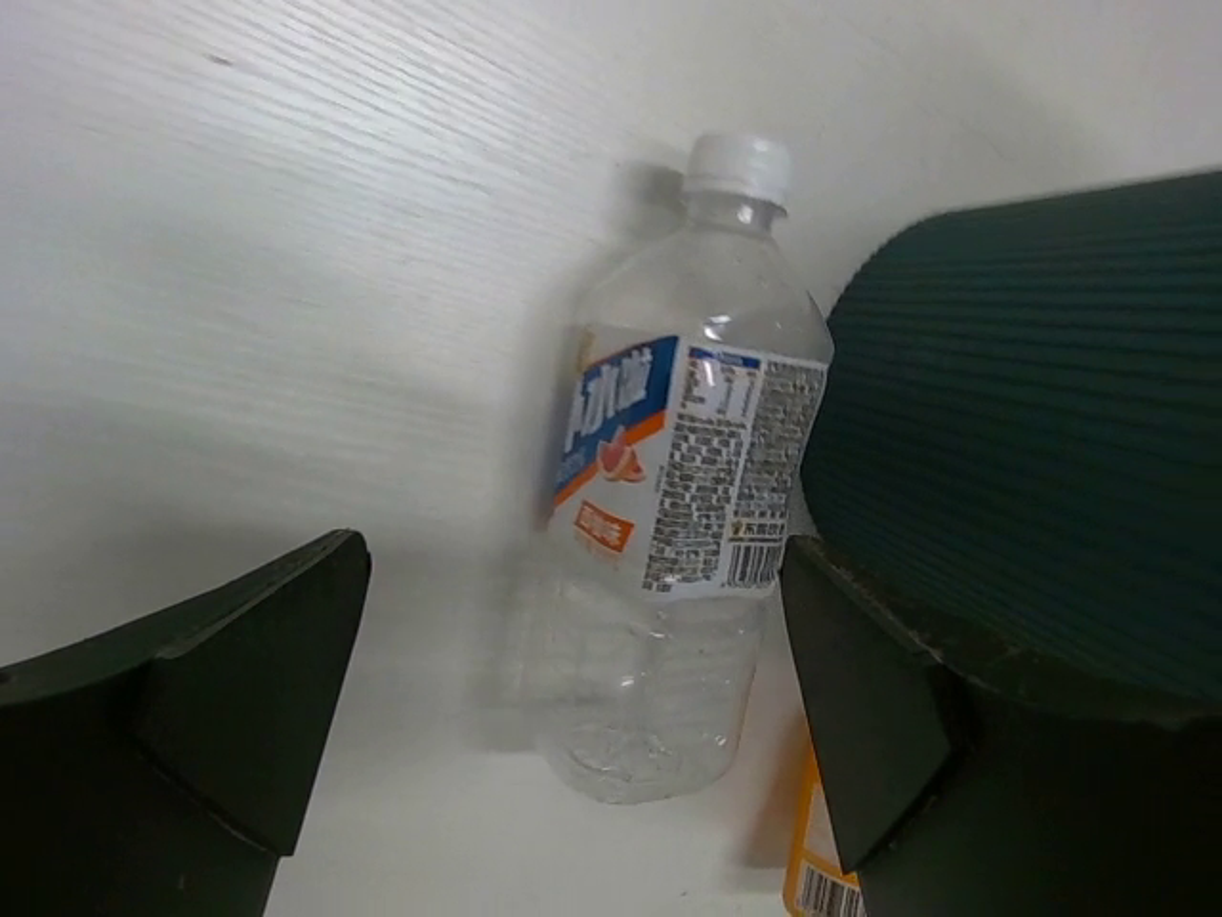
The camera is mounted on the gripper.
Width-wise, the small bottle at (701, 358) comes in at 7 centimeters.
